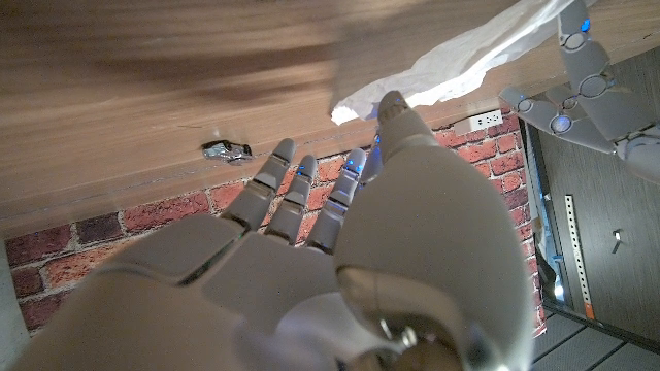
range delta point (230, 152) minus point (573, 127) = 7.7 centimetres.
sensor-to-point (518, 82) distance = 42.9 centimetres.
point (565, 242) camera depth = 174.1 centimetres.
